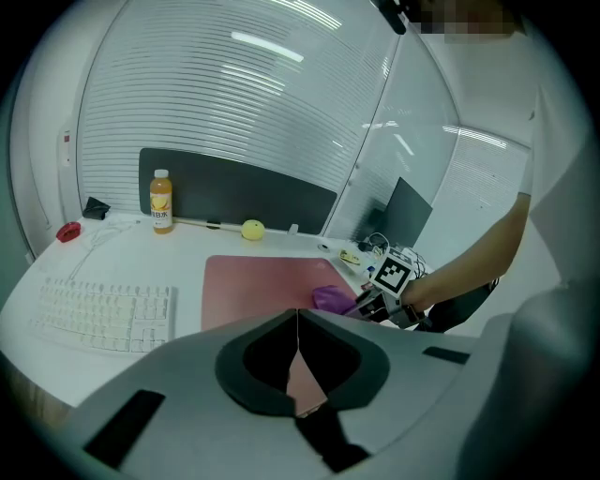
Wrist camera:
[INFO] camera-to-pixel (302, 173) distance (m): 0.55
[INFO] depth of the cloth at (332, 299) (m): 0.35
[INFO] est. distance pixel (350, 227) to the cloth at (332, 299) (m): 0.58
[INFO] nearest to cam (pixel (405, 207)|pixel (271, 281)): pixel (271, 281)
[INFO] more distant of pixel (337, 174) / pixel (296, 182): pixel (337, 174)
